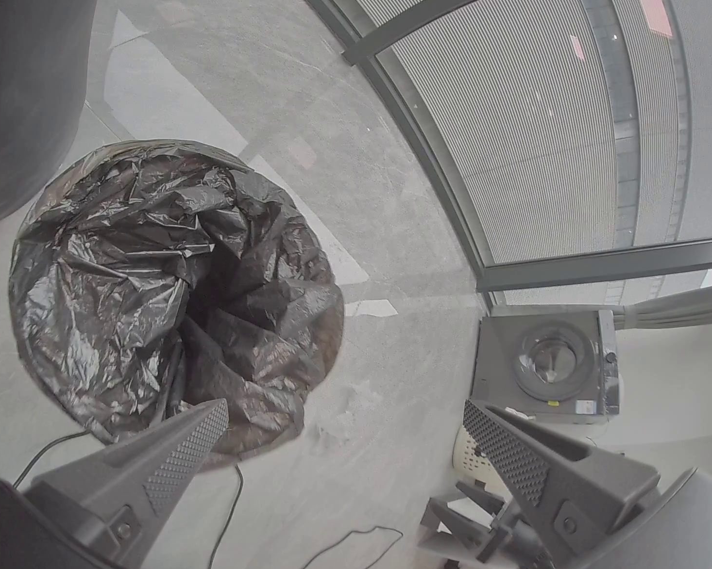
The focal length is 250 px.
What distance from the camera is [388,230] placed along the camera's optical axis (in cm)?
81.6

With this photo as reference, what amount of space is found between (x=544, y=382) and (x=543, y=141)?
46.66 inches

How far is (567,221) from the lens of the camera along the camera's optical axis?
3.616 feet

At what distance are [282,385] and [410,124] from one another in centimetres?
115.2

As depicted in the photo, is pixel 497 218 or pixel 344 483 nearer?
pixel 344 483

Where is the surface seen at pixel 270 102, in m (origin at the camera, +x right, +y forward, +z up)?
(-0.199, 0.496, 0.436)

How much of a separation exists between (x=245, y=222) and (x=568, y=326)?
169.1 centimetres

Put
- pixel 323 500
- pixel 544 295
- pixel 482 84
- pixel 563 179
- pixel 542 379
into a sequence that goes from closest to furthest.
pixel 323 500
pixel 482 84
pixel 563 179
pixel 542 379
pixel 544 295

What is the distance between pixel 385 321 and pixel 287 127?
59.4 centimetres

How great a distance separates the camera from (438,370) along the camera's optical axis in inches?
40.53

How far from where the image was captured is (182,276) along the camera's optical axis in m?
0.150

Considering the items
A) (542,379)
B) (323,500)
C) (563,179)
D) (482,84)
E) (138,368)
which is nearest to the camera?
(138,368)

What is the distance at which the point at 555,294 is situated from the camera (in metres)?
1.438

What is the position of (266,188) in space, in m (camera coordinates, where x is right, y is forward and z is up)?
(-0.073, 0.191, 0.079)

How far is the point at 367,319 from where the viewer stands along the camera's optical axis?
690 mm

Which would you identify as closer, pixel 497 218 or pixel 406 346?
pixel 406 346

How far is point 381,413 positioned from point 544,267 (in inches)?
53.83

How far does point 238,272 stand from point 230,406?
0.103 metres

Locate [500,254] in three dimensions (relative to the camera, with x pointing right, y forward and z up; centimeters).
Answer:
(92.7, 148.6, 18.6)

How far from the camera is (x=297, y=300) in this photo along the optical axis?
0.187 meters

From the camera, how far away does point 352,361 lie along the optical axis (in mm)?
630

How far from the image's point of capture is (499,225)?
1.305 m

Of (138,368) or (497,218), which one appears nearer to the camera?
(138,368)
